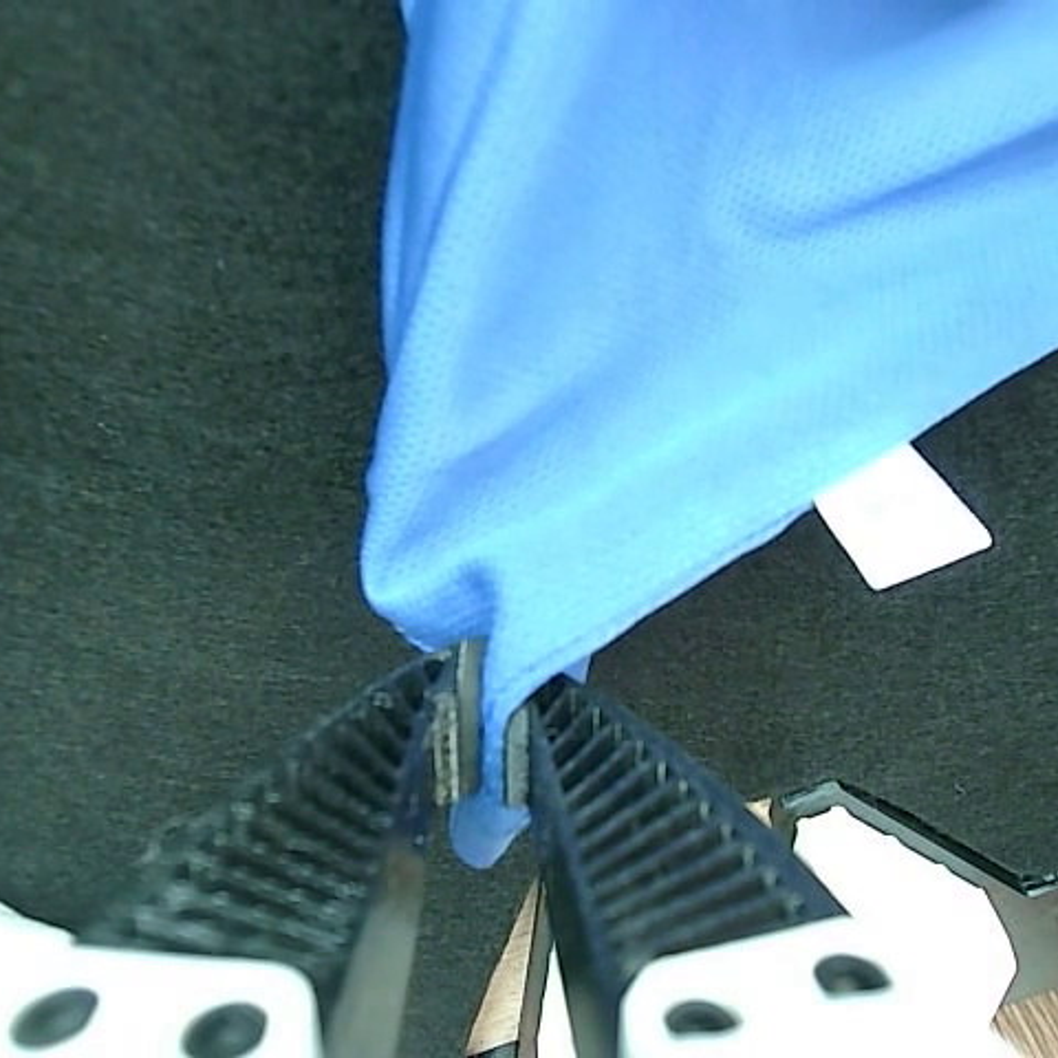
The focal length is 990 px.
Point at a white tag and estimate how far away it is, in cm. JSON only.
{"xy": [904, 516], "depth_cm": 19.2}
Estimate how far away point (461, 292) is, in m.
0.133
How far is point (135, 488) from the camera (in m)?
0.174
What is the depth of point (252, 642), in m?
0.192
